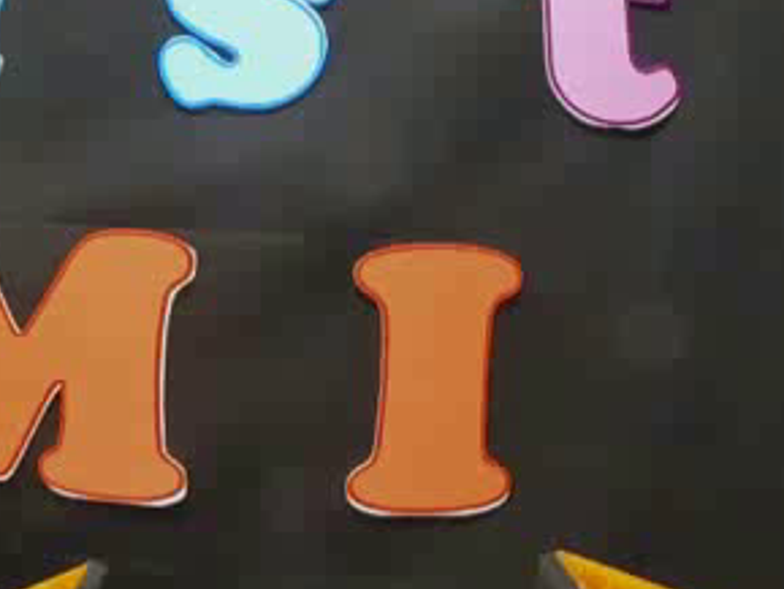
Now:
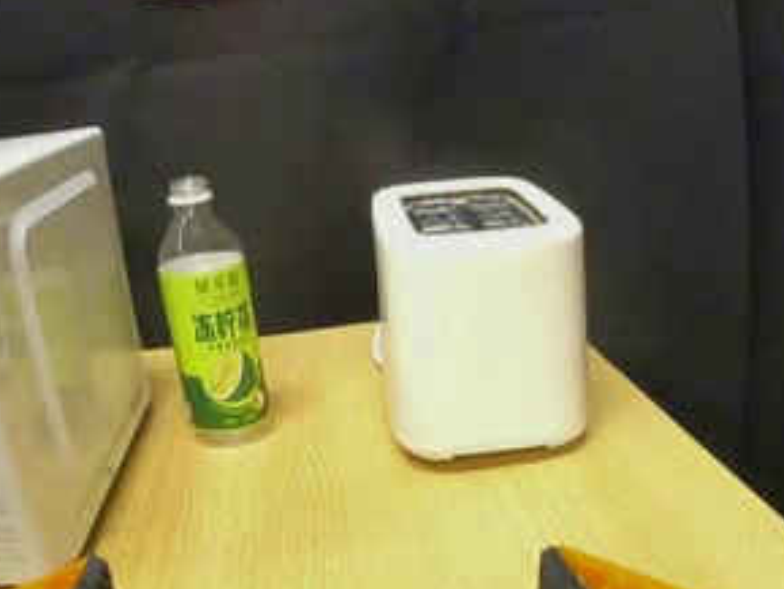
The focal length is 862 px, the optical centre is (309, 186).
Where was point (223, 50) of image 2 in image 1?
[418, 569]
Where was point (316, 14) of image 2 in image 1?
[512, 546]
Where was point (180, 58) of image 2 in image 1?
[374, 571]
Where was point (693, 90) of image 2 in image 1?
out of view
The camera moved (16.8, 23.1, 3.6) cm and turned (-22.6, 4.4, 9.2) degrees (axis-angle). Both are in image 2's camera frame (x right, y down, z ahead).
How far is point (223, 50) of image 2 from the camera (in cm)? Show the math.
Match in image 1: (418, 569)
Lens distortion: too large to triangulate
Depth ≈ 81.6 cm
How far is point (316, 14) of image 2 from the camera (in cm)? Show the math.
Match in image 1: (512, 546)
Lens distortion: too large to triangulate
Depth ≈ 81.4 cm
